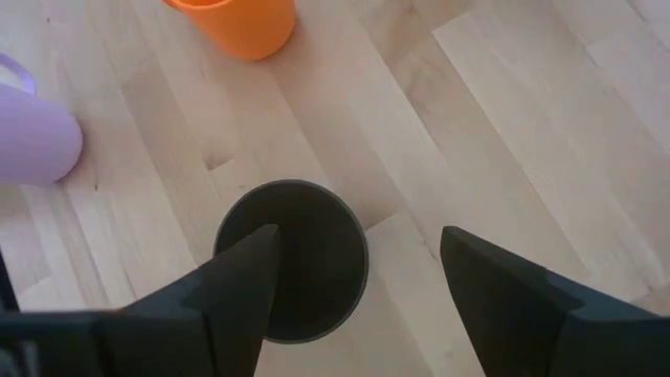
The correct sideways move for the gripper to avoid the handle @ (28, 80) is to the right.
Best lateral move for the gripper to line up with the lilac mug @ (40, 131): left.
